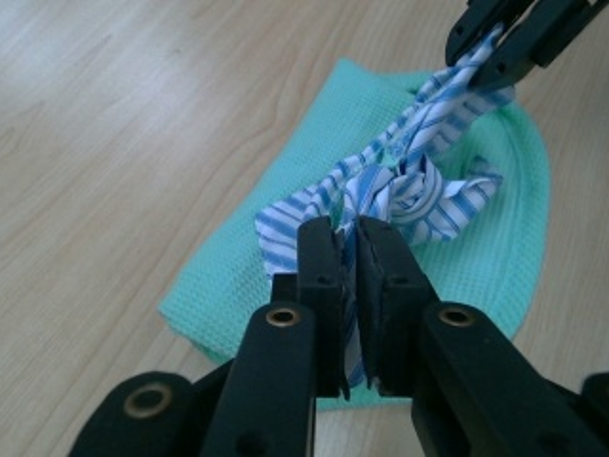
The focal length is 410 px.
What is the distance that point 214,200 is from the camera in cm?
21.4

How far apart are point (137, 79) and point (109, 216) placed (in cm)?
10.6

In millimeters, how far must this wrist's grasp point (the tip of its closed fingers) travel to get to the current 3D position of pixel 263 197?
92

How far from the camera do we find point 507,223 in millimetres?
182

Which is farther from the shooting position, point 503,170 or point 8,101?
point 8,101

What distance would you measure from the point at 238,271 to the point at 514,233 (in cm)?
12.1

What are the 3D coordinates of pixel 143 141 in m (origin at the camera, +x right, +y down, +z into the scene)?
(-0.094, -0.051, 0.241)

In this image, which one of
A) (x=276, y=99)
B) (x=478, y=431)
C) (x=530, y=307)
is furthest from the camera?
(x=276, y=99)

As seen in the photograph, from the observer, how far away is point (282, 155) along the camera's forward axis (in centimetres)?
20.9

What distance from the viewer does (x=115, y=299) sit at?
0.633ft

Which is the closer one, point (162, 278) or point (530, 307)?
point (530, 307)

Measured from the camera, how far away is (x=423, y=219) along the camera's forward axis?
15.1 centimetres

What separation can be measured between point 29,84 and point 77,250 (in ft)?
0.500

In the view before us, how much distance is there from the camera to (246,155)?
22.5 cm

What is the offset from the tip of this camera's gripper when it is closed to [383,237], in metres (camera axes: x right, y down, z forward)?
(0.009, -0.006, -0.021)

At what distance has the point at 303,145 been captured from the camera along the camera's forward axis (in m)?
0.208

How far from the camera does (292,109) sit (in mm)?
238

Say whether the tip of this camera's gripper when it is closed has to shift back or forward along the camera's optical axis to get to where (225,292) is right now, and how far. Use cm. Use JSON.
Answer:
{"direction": "forward", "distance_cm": 6.1}

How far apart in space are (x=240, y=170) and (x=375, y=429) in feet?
0.458

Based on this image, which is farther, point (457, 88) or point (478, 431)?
point (457, 88)

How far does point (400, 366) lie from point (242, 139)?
0.179 metres

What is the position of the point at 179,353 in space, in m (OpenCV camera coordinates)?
(-0.053, 0.053, 0.176)

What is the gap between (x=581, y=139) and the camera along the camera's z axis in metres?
0.202

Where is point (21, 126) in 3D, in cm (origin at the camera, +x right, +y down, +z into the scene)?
(-18.2, -6.6, 26.3)

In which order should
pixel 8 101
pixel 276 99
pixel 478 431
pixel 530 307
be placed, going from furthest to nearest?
pixel 8 101 → pixel 276 99 → pixel 530 307 → pixel 478 431

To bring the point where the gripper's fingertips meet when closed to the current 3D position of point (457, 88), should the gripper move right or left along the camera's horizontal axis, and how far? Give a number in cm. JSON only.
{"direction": "right", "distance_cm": 4.5}

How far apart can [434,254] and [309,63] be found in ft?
0.479
